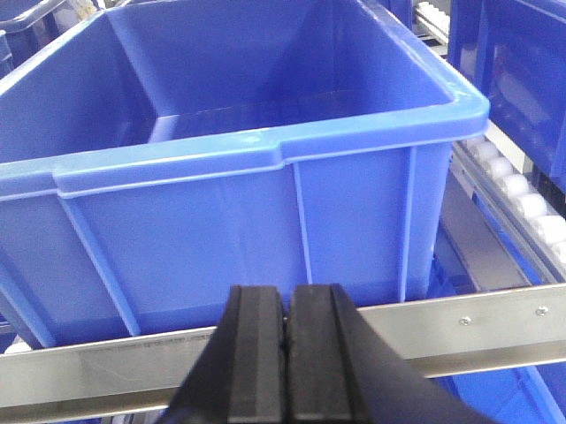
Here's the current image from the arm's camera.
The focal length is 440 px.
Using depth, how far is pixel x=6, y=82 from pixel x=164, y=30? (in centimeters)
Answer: Around 29.7 centimeters.
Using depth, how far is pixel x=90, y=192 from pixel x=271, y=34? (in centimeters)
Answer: Around 46.7 centimeters.
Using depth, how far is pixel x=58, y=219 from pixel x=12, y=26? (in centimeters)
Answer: Around 51.8 centimeters.
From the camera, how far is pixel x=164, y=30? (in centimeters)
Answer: Around 63.3 centimeters.
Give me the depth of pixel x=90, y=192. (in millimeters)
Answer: Around 241 millimeters.
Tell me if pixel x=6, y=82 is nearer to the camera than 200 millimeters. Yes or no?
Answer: No.
